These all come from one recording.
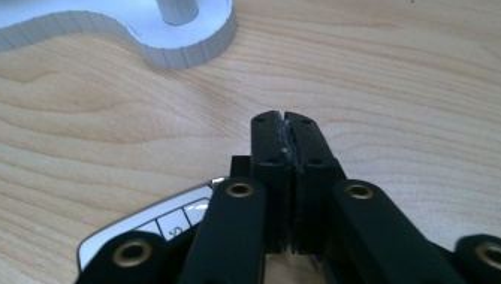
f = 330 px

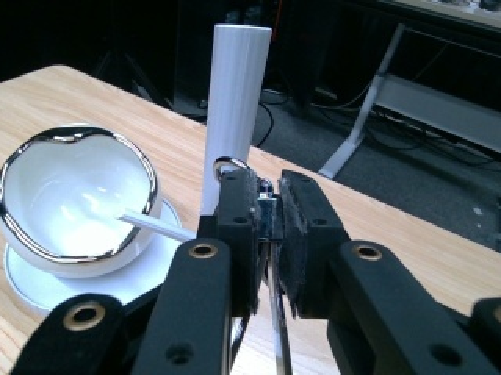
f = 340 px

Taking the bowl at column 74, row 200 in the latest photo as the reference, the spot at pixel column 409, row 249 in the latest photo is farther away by 8 centimetres.
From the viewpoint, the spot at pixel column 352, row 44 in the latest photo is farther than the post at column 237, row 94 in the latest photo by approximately 165 centimetres.
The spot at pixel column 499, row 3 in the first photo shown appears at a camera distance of 17 centimetres.
